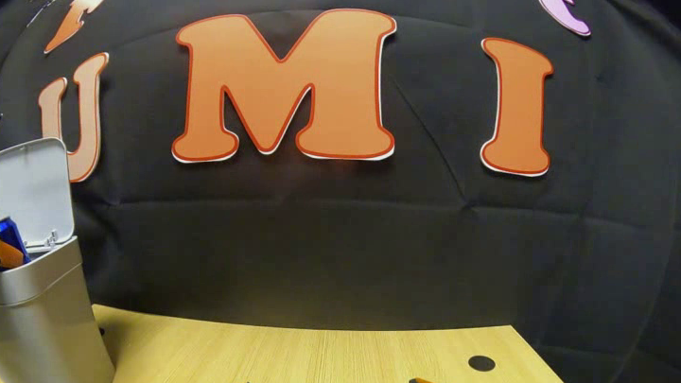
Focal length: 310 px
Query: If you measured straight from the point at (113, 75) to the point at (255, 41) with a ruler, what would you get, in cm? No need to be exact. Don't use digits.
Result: twenty-nine centimetres
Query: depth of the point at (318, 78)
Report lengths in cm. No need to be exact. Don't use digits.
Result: forty-three centimetres
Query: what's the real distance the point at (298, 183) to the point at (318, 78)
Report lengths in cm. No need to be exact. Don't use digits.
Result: nineteen centimetres
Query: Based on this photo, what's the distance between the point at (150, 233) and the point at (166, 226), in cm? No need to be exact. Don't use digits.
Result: four centimetres
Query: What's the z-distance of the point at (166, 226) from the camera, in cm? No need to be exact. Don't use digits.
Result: forty-seven centimetres
